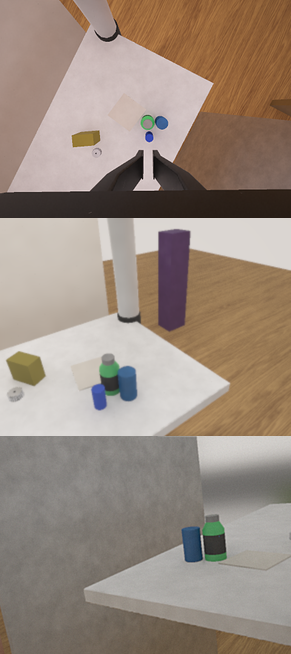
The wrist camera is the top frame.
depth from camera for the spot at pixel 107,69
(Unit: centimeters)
Close to 53.5 cm.

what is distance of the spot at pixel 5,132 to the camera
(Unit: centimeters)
Approximately 58.6 cm.

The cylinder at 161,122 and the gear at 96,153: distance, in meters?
Close to 0.277 m.

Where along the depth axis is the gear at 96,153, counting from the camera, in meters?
It's about 0.525 m away.

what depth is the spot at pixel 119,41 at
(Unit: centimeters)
Looks like 53.2 cm.

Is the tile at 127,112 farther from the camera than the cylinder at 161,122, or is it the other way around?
The tile, by depth.

